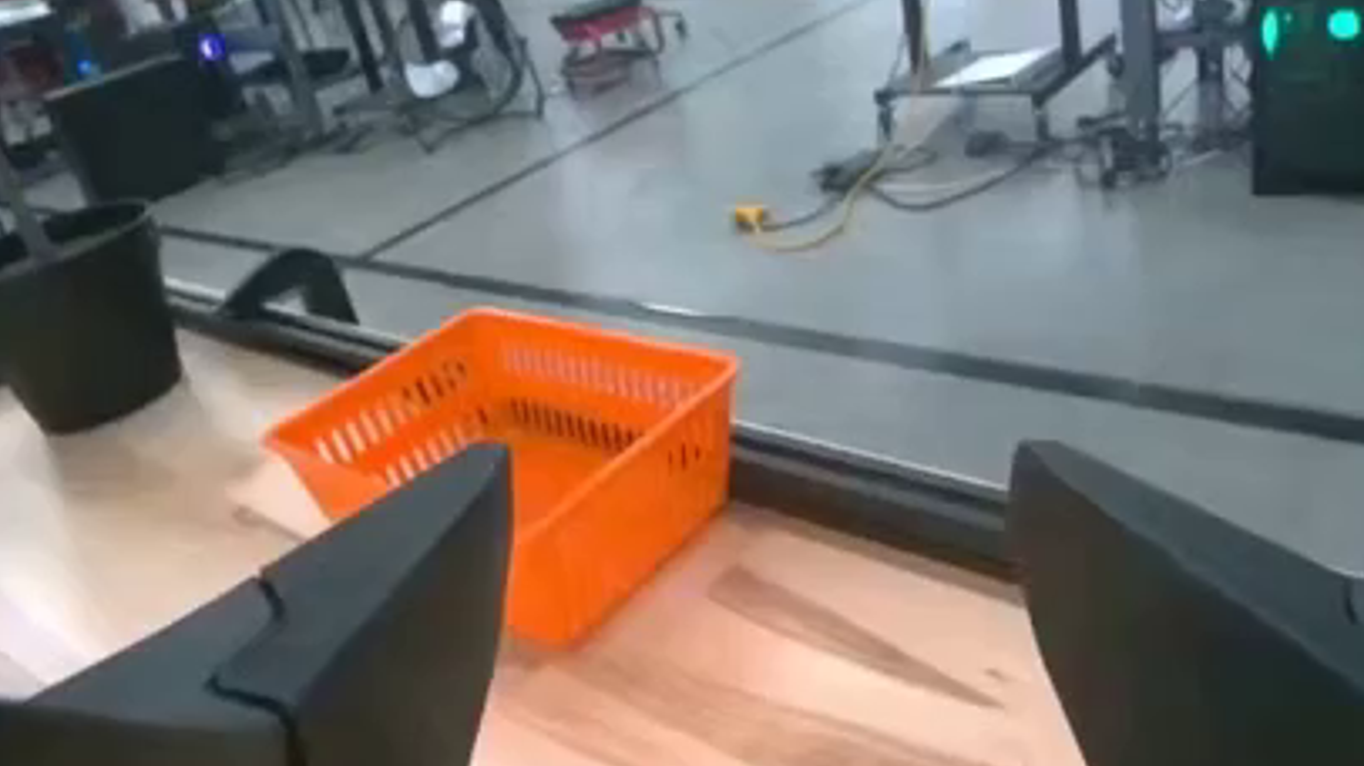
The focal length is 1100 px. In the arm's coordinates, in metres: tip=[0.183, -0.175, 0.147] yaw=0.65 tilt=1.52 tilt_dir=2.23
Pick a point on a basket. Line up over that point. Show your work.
Basket: at (606, 404)
Spot straight below the gripper: below the image
Error right in the image ≈ -0.058 m
Error up in the image ≈ 0.280 m
Image right, in the arm's axes = (cos(yaw), sin(yaw)) = (cos(0.65), sin(0.65)) = (0.796, 0.605)
Image up, in the arm's axes = (-sin(yaw), cos(yaw)) = (-0.605, 0.796)
Move = error right × image right + error up × image up = -0.058 × (0.796, 0.605) + 0.280 × (-0.605, 0.796) = (-0.216, 0.188) m
Target = tip + move = (0.183, -0.175) + (-0.216, 0.188) = (-0.033, 0.013) m
Length of the move = √((-0.216)² + 0.188²) = 0.286 m
Lined up already (within 0.02 m)? 0.286 ≥ 0.02, so no
